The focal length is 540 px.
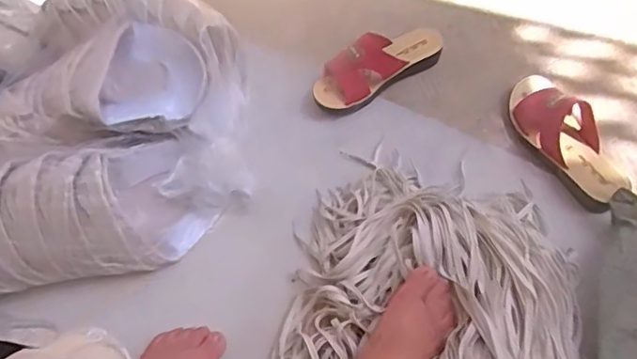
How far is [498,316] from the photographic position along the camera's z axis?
0.589 meters

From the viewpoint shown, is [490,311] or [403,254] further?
[403,254]

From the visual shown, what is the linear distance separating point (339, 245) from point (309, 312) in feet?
0.305

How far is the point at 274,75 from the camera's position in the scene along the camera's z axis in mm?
847

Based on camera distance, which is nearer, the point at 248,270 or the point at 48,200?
the point at 48,200

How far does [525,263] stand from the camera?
0.614m

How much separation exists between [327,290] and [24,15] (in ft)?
2.117

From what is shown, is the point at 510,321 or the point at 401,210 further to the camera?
the point at 401,210

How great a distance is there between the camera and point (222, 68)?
2.487 ft

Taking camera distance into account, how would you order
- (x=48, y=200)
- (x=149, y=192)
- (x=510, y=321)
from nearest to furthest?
1. (x=510, y=321)
2. (x=48, y=200)
3. (x=149, y=192)

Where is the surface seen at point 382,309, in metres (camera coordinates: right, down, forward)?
(0.076, 0.154, 0.634)

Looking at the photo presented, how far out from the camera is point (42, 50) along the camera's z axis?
0.814 m

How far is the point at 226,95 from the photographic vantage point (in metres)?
0.786

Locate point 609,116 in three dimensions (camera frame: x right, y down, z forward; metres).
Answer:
(0.443, -0.097, 0.818)

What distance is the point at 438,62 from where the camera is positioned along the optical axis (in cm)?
86.3

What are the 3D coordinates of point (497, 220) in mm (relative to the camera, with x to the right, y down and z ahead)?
(219, 50, 657)

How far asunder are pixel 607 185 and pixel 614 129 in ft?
0.467

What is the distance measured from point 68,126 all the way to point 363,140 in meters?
0.411

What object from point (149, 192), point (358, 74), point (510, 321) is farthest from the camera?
point (358, 74)

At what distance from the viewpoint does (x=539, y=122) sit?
0.780m

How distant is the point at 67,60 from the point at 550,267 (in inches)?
27.55

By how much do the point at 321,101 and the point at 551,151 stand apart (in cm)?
34.7

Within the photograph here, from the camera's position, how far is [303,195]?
2.603 feet
